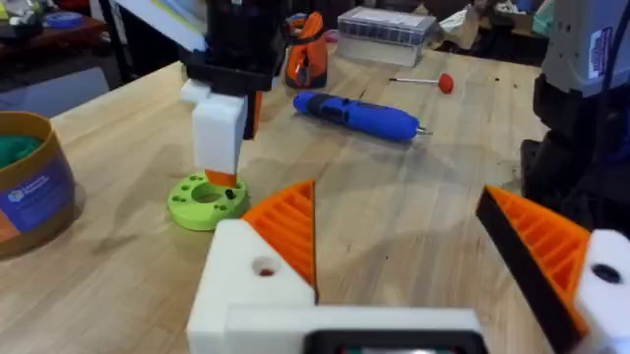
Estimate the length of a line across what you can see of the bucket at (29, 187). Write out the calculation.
Actual span ≈ 13.9 cm
Edge pixels: (38, 115), (38, 246)
Apparent span = 246 − 115 = 131 px
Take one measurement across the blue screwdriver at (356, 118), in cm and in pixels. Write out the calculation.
Actual span ≈ 4.5 cm
Edge pixels: (354, 130), (361, 101)
Apparent span = √((361 − 354)² + (130 − 101)²) = 30 px
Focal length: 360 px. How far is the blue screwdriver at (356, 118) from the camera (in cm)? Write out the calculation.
Depth = focal length × actual span / apparent span = 360 × 4.5 / 30 = 54.0 cm
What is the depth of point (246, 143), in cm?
53.4
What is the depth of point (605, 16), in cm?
30.2
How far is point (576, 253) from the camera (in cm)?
15.0
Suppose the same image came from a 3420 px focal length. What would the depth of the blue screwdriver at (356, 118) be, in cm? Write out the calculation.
Depth = focal length × actual span / apparent span = 3420 × 4.5 / 30 = 513.0 cm
